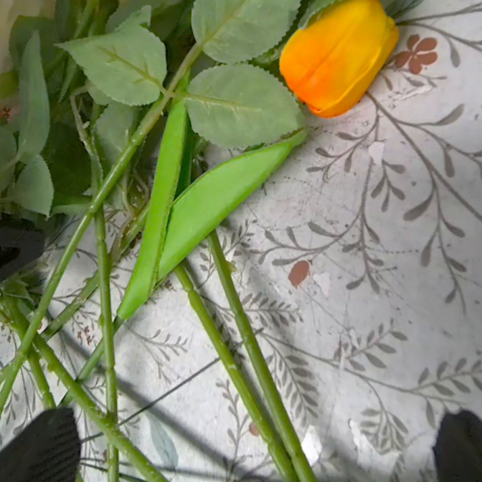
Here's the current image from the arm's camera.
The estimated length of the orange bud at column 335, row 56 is 4.4 cm.
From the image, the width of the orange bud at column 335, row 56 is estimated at 3.1 cm.
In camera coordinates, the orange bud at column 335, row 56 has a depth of 16.6 cm.
